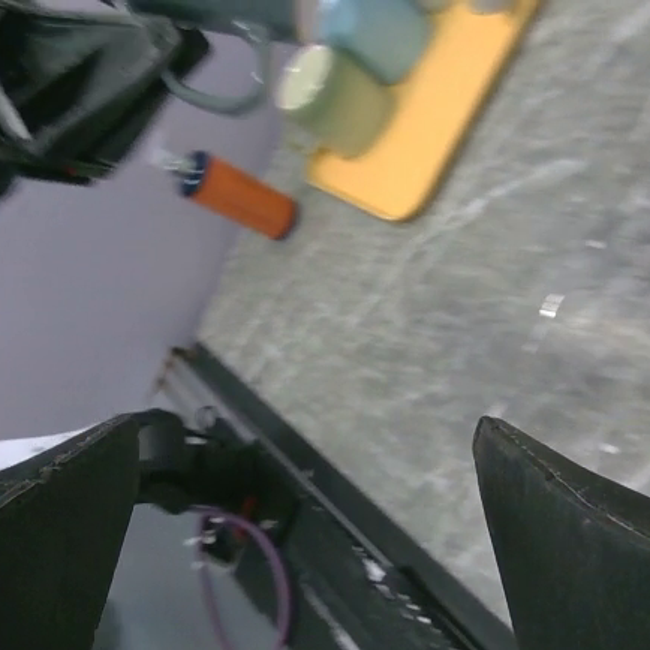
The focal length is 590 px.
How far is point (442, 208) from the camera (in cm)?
53.0
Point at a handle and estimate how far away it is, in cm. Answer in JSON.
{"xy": [253, 33], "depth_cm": 24.4}
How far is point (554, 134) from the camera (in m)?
0.46
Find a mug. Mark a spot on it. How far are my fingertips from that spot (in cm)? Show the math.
Where the fingertips would meet: pixel (306, 429), depth ≈ 14.9 cm
Mug: pixel (327, 93), depth ≈ 58.0 cm
Forward = object depth - fingertip depth = 58.0 - 14.9 = 43.1 cm
Right of the fingertips ≈ 0.5 cm
Down from the fingertips ≈ -27.8 cm
Distance = √(forward² + right² + down²) = √(43.1² + 0.5² + (-27.8)²) = 51.3 cm
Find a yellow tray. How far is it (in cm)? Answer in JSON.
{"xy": [391, 180], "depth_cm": 59.2}
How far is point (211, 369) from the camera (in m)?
0.77
